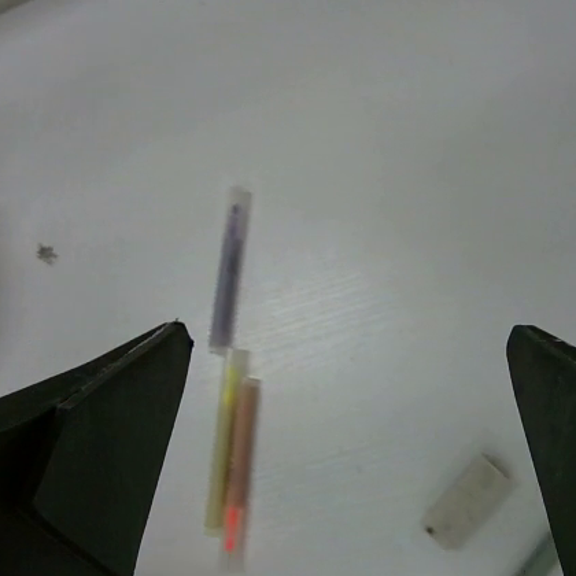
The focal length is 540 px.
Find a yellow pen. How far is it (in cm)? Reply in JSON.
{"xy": [235, 358], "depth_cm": 36.6}
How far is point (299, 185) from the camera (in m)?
0.38
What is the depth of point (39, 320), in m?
0.42
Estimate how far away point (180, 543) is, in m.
0.35
